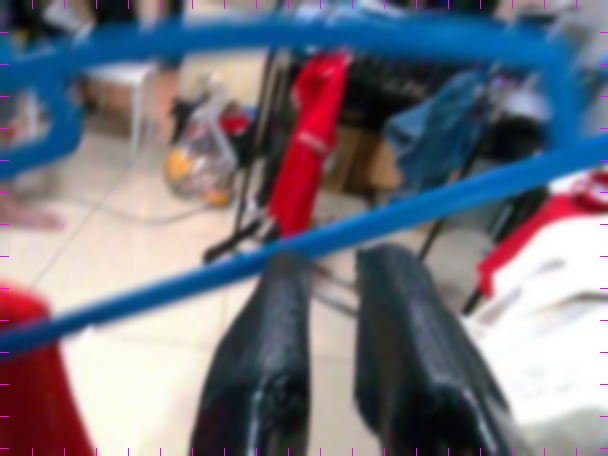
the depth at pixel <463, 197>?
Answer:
About 116 mm
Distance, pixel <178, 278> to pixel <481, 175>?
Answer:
About 101 mm
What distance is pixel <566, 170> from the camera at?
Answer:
About 113 mm
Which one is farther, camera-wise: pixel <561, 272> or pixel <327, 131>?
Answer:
Pixel <327, 131>
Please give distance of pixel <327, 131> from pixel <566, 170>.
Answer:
About 974 mm
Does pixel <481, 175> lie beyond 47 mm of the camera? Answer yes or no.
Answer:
Yes
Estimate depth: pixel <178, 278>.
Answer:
About 126 mm
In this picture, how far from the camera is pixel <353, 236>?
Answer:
About 118 mm
